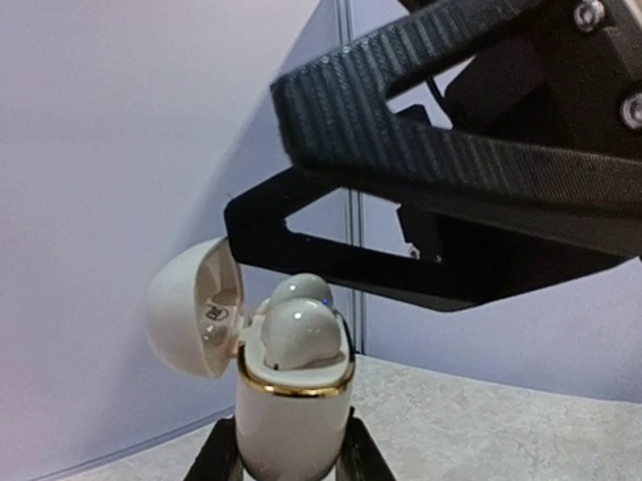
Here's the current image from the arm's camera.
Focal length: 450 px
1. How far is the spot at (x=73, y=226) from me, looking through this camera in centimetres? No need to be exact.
about 56 centimetres
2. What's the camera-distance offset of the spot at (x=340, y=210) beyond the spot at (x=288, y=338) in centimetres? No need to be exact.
about 95 centimetres
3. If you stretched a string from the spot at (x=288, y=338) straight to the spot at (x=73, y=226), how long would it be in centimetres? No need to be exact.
about 59 centimetres
